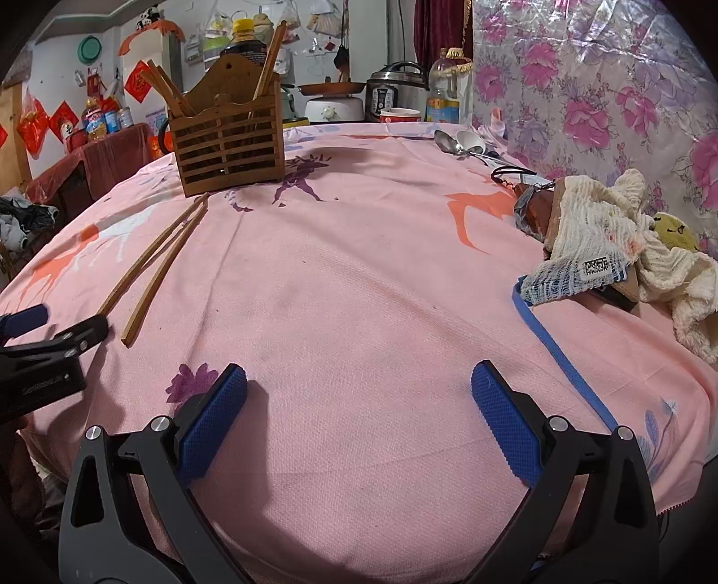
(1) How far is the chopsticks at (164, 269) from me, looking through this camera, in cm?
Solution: I'd say 18.1 centimetres.
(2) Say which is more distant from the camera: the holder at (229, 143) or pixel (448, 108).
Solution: Pixel (448, 108), it's more distant.
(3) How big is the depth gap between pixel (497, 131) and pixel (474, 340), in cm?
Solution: 43.7 centimetres, approximately.
